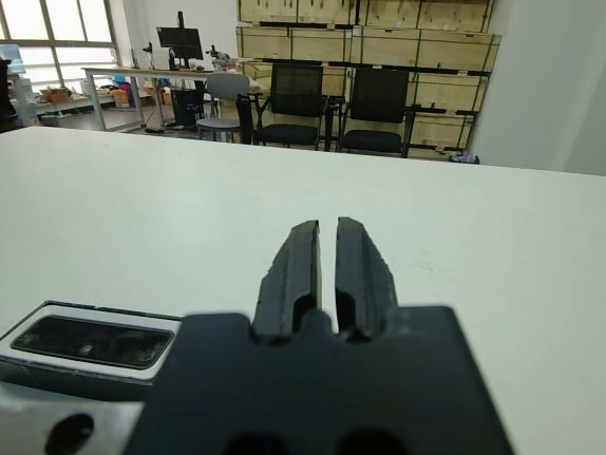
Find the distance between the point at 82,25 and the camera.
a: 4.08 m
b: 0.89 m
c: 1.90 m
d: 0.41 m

a

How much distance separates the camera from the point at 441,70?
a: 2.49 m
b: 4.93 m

a

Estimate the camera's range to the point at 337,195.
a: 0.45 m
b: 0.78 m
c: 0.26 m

a

